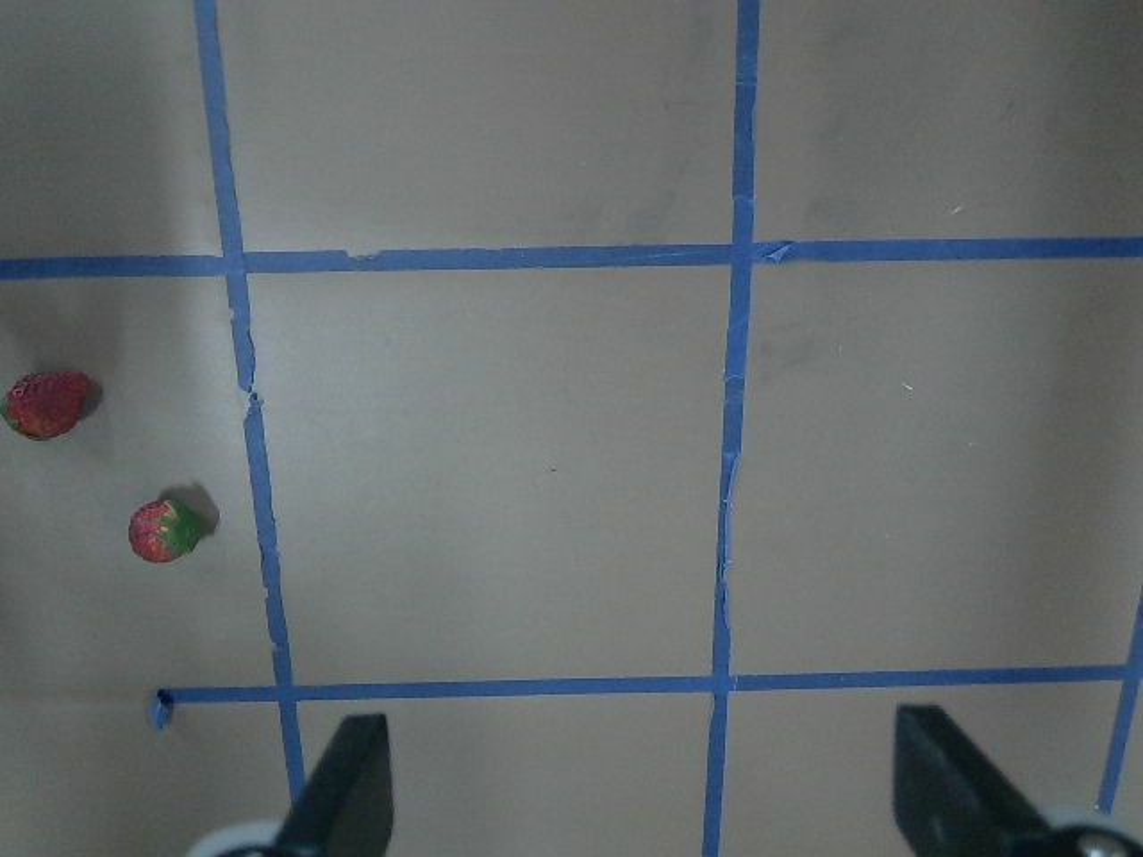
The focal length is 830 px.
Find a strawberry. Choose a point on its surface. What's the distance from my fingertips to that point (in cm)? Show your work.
Where the fingertips would meet: pixel (637, 729), depth ≈ 16.0 cm
Strawberry: pixel (41, 406), depth ≈ 38.5 cm
Ahead = object depth − fingertip depth = 38.5 − 16.0 = 22.5 cm
Right of the fingertips ≈ -26.0 cm
Down from the fingertips ≈ -6.9 cm
Straight-line distance = √(ahead² + right² + down²) = √(22.5² + (-26.0)² + (-6.9)²) = 35.1 cm
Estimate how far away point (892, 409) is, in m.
0.42
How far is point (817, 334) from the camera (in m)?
0.41
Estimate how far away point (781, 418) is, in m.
0.42
